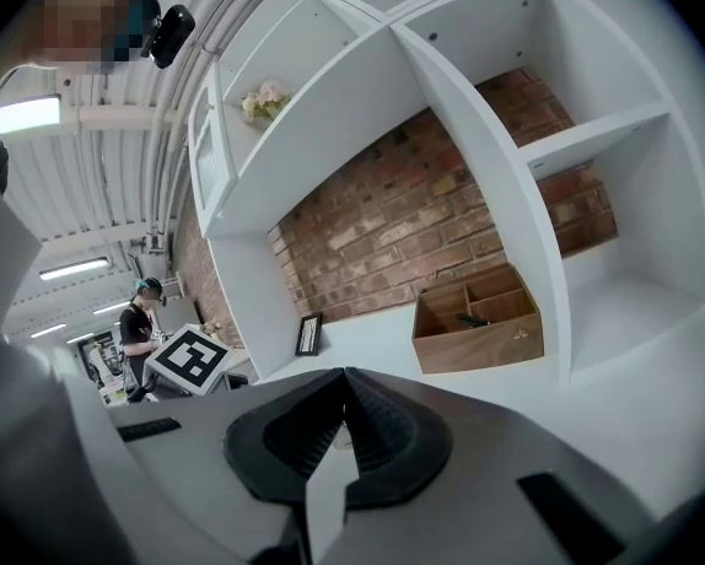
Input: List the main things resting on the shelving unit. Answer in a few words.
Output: Flowers, a small dark frame, a divided box
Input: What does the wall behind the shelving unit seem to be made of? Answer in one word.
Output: Brick
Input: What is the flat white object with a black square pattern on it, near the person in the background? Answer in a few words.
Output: A printed marker board
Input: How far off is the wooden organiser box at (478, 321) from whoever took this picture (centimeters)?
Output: 24.2
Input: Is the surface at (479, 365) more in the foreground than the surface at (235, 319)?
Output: yes
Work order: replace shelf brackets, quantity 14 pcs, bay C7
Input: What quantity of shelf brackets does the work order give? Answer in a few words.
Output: 14 pcs
